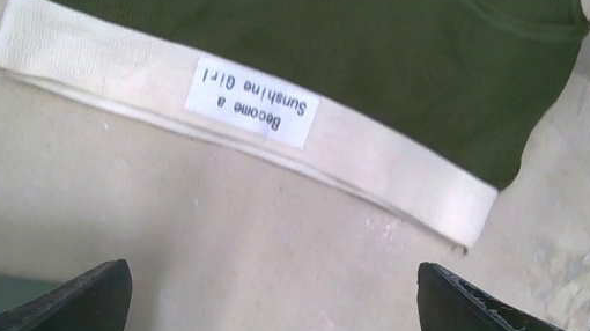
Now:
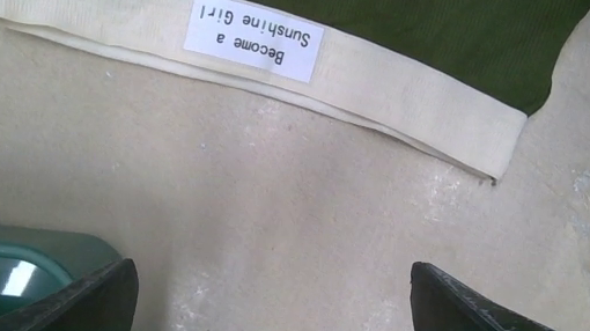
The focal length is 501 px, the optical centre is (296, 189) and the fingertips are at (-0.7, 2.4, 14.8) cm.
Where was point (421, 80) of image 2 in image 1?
[407, 153]
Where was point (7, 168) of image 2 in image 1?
out of view
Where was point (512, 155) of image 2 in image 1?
[483, 226]
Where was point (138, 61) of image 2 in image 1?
[137, 117]
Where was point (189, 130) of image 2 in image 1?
[183, 186]
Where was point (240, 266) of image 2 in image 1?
[223, 320]
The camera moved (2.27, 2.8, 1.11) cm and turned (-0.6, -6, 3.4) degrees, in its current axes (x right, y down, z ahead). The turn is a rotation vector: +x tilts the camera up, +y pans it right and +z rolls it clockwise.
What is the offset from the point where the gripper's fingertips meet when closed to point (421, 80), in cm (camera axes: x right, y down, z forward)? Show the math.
Same point in image 1: (407, 153)
Lens distortion: small
With the camera's turn undone = (407, 153) rotated by (0.6, 6, -3.4) degrees = (461, 138)
Parallax in y = 138 - 80 = 58 px
Pixels from centre = 138 - 189 = -51 px
Depth = (focal length * move down - pixels from centre * move ahead) / parallax = (501 * 2.8 - (-51) * 1.11) / 58 = (1402.8 - (-56.61)) / 58 = 1459.41 / 58 = 25.2 cm
Right of the camera = (x - centre x) * depth / focal length = (421 - 296) * 25.2 / 501 = 6.3 cm
Down from the camera = (y - centre y) * depth / focal length = (80 - 189) * 25.2 / 501 = -5.5 cm
From the fingertips = (right, down, depth) - fingertips = (6.3, -5.5, 25.2) - (-0.7, 2.4, 14.8) = (7.0, -7.9, 10.4) cm
Between the fingers? no
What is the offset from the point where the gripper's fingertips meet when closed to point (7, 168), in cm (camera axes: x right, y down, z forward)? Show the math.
Same point in image 1: out of view, so can't triangulate
Estimated depth ~ 24.6 cm
Right of the camera = (x - centre x) * depth / focal length = (7 - 296) * 24.6 / 501 = -14.2 cm
Down from the camera = (y - centre y) * depth / focal length = (168 - 189) * 24.6 / 501 = -1.0 cm
From the fingertips = (right, down, depth) - fingertips = (-14.2, -1.0, 24.6) - (-0.7, 2.4, 14.8) = (-13.5, -3.4, 9.8) cm
Between the fingers? no
